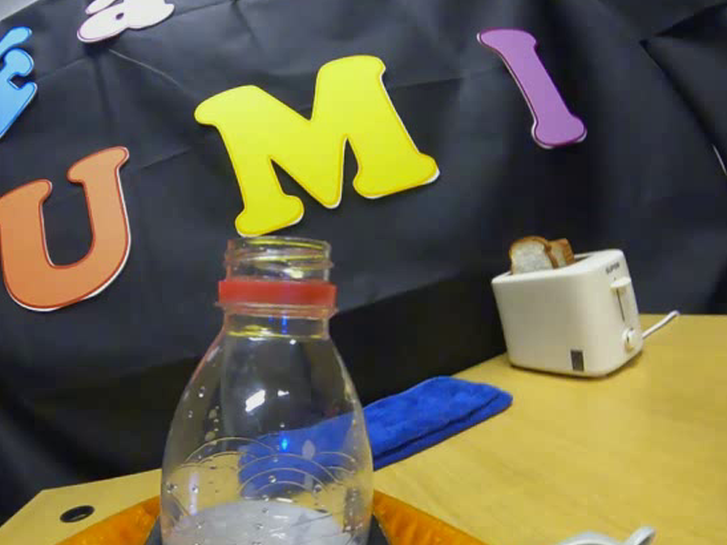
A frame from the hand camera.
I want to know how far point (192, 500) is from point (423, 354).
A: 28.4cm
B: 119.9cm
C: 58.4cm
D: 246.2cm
C
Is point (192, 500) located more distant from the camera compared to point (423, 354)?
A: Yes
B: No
B
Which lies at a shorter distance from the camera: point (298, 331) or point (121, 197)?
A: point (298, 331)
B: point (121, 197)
A
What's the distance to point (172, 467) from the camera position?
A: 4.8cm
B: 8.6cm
B
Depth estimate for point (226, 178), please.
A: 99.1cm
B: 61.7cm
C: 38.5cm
B
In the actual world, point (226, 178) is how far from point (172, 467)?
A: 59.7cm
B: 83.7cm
A
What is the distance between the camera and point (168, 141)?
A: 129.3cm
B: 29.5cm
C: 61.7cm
C
